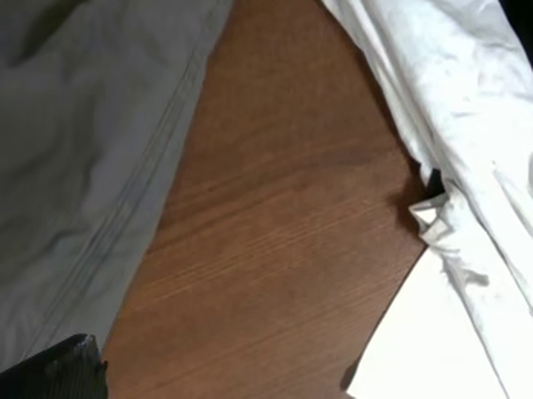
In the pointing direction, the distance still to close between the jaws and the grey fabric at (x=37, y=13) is 227 millimeters.
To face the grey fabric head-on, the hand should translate 174 millimeters to the left and 41 millimeters up.
